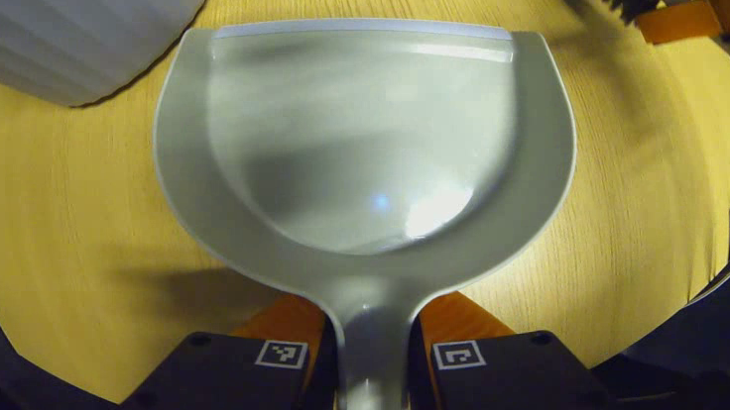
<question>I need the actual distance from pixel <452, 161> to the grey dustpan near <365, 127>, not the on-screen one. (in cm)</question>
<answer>4.9cm</answer>
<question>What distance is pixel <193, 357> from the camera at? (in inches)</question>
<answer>2.8in</answer>
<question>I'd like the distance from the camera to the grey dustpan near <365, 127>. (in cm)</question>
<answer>15.7cm</answer>
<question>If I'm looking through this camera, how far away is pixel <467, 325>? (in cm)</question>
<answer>9.7cm</answer>
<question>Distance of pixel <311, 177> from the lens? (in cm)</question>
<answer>15.7cm</answer>
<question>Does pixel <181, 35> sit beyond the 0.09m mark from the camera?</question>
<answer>Yep</answer>
